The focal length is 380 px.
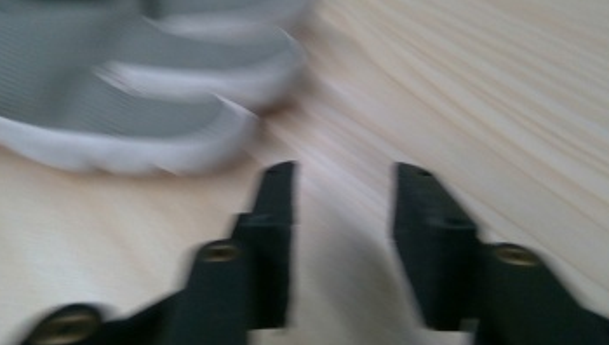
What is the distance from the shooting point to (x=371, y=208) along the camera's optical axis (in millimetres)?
132

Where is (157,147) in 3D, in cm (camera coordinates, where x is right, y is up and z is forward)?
(-4.7, 0.8, 12.1)

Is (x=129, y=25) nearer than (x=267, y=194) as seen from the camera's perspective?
No

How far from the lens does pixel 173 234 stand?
5.11 inches

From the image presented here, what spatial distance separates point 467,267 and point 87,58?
0.441ft

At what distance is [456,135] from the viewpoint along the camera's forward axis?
145mm

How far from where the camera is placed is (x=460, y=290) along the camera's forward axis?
74 mm

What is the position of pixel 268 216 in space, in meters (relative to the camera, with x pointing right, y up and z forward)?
(-0.007, -0.009, 0.075)

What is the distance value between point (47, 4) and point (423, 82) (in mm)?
145

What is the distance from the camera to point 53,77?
0.127 meters

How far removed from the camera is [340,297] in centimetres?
11.9

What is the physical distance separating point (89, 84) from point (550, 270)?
14.1cm

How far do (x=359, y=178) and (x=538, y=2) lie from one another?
0.132 meters

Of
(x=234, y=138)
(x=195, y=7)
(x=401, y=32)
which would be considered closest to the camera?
(x=234, y=138)

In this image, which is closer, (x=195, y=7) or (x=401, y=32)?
(x=195, y=7)

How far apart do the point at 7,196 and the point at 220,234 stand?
0.269 ft

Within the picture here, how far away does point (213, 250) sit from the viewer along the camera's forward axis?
7.0cm

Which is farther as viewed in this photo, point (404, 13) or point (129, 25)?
point (404, 13)

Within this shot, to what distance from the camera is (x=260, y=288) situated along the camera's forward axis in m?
0.074

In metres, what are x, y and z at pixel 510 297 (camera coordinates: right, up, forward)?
(0.032, -0.020, 0.059)

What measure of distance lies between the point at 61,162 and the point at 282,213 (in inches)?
3.78

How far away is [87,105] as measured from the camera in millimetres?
127

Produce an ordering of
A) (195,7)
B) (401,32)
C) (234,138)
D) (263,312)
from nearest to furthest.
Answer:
(263,312) → (234,138) → (195,7) → (401,32)
